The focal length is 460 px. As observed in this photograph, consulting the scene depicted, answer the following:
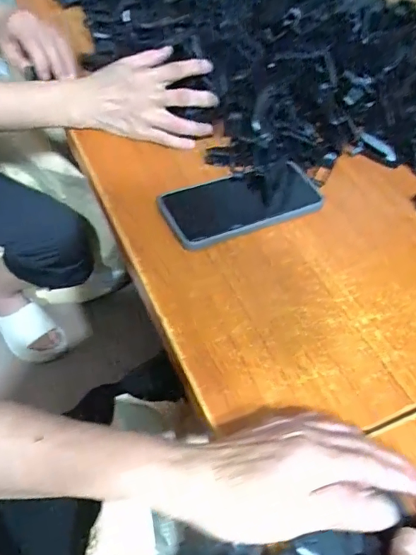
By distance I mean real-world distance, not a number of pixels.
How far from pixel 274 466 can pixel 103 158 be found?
423 mm

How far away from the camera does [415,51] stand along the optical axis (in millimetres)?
687

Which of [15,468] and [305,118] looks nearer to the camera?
[15,468]

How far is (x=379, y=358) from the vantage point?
1.281 feet

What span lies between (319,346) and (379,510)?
6.42 inches

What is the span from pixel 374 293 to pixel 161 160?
284 millimetres

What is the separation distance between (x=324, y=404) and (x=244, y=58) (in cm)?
40.9

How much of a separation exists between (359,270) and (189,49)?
31.5 centimetres

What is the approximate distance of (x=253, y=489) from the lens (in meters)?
0.260

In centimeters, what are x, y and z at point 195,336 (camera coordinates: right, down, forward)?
(-1.1, 5.1, 39.2)

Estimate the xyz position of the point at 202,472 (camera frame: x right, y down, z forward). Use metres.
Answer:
(-0.003, 0.116, 0.266)

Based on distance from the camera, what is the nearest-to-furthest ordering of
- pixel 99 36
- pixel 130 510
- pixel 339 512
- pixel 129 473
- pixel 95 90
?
pixel 339 512
pixel 129 473
pixel 130 510
pixel 95 90
pixel 99 36

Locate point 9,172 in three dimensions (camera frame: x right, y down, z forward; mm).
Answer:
(-314, -163, 744)

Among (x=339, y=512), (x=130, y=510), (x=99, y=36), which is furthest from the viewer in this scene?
(x=99, y=36)

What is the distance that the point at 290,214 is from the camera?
0.484m

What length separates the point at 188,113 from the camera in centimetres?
53.4

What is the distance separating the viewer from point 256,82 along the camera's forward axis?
0.561 metres

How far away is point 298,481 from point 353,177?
1.257ft

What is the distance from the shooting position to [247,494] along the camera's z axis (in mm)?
260

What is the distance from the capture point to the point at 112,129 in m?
0.546

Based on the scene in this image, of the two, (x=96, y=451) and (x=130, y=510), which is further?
(x=130, y=510)

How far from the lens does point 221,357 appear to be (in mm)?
374
